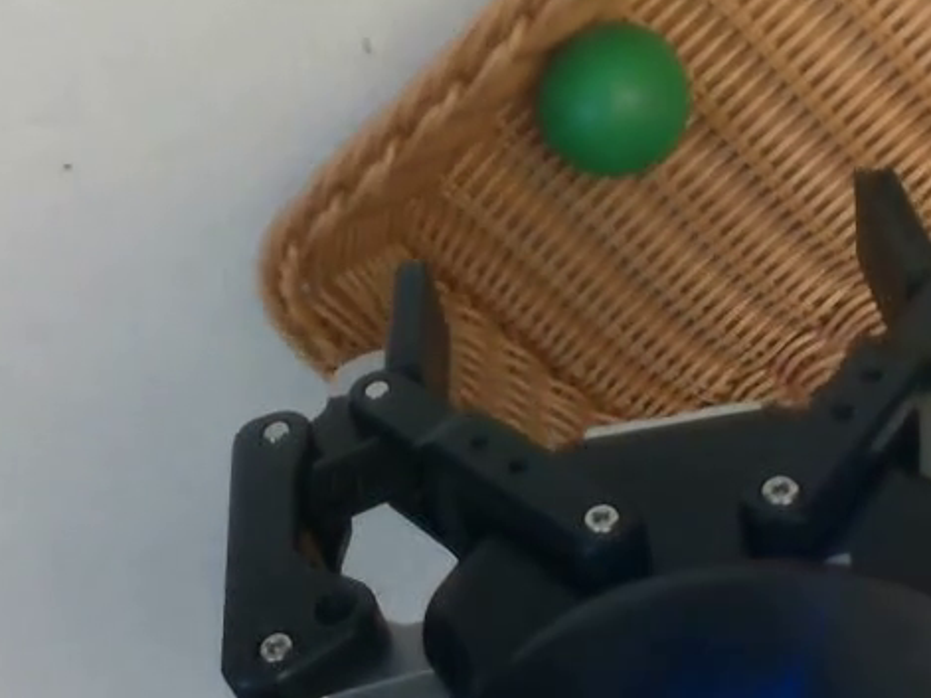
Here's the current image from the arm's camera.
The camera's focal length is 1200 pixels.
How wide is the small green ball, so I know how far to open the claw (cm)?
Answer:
4.4 centimetres
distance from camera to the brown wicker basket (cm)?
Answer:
38.9 centimetres
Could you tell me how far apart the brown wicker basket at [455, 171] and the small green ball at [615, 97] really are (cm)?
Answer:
7.6 centimetres
